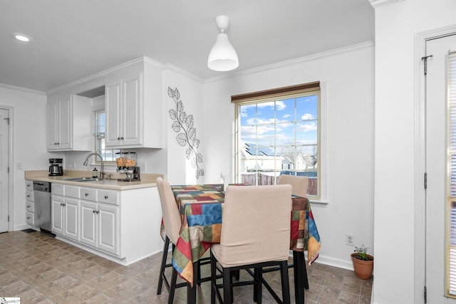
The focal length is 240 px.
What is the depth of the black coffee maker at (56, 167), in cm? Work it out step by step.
Endpoints: (56, 158), (56, 176)
Real size ≈ 33.3 cm
Size in the image = 176 − 158 = 18 px
Distance from the camera = focal length × real size / size in the image = 240 × 33.3 / 18 = 444.0 cm
